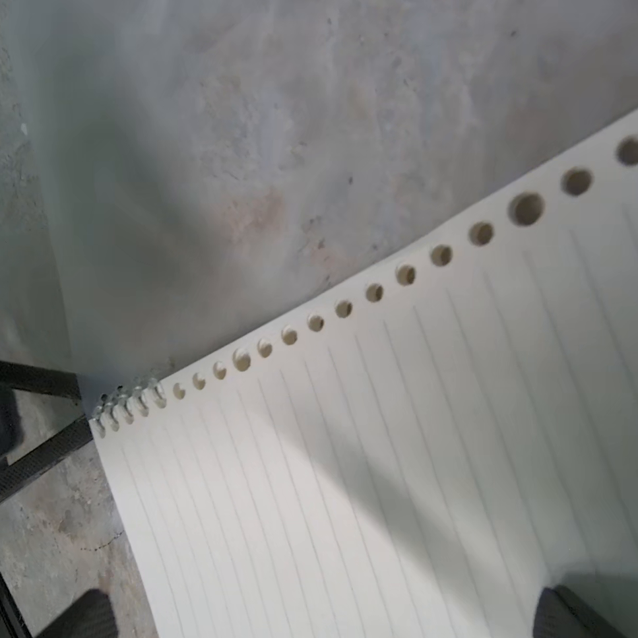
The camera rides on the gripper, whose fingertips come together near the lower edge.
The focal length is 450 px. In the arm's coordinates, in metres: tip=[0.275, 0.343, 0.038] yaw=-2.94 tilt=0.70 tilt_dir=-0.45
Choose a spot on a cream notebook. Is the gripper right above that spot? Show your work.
Cream notebook: pixel (615, 395)
Going straight down, the gripper lands at: (382, 553)
Error right in the picture ~ 0.050 m
Error up in the picture ~ 0.046 m
Picture right, in the arm's axes = (cos(yaw), sin(yaw)) = (cos(-2.94), sin(-2.94)) = (-0.980, -0.200)
Picture up, in the arm's axes = (-sin(yaw), cos(yaw)) = (0.200, -0.980)
Move = error right * picture right + error up * picture up = 0.050 * (-0.980, -0.200) + 0.046 * (0.200, -0.980) = (-0.040, -0.055) m
Goal = tip + move = (0.275, 0.343) + (-0.040, -0.055) = (0.235, 0.288) m
Length of the move = sqrt((-0.040)**2 + (-0.055)**2) = 0.068 m
Lined up (within 0.02 m)? 0.068 >= 0.02, so no
